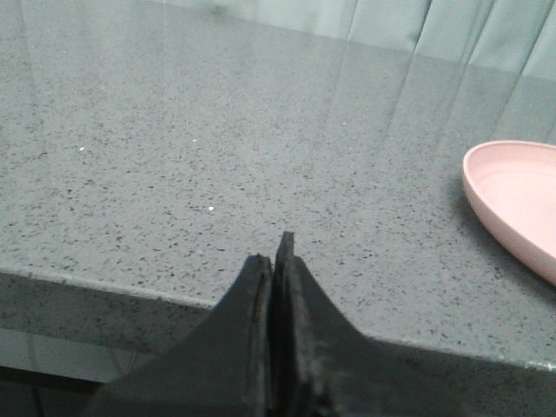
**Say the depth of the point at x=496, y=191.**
31.4 cm

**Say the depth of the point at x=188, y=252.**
20.9 cm

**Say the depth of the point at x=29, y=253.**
19.2 cm

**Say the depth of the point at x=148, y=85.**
39.4 cm

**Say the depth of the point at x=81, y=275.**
18.5 cm

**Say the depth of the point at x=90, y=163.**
26.3 cm

